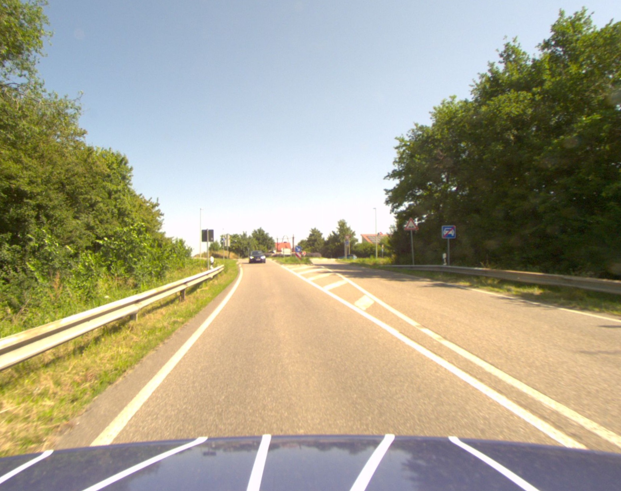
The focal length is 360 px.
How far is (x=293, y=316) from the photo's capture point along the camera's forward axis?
880 cm

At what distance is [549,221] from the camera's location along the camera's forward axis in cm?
1636

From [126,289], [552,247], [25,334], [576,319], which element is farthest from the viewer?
[552,247]

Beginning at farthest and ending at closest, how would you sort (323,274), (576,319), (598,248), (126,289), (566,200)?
1. (323,274)
2. (566,200)
3. (598,248)
4. (126,289)
5. (576,319)

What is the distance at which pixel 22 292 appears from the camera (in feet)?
31.1

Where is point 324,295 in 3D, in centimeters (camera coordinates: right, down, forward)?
(37, 172, 1248)

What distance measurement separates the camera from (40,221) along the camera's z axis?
48.5ft

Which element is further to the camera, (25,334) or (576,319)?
(576,319)

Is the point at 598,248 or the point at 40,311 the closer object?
the point at 40,311

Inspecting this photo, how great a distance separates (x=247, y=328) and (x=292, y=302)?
3516mm

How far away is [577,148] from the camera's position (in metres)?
15.9

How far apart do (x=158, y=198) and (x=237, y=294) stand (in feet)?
60.7

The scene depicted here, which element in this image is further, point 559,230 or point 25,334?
point 559,230

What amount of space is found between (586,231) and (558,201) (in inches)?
66.8

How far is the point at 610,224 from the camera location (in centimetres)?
1389

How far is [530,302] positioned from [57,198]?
1794 cm

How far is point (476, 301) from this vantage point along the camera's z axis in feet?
36.4

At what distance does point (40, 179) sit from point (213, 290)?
27.9ft

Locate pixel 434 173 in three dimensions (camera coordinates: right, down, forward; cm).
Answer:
(879, -522, 2820)

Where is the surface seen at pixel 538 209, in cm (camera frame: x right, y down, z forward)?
(1041, -162, 1855)

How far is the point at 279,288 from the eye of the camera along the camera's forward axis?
49.8 feet

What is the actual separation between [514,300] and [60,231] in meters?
17.2

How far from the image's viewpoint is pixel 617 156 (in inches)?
601
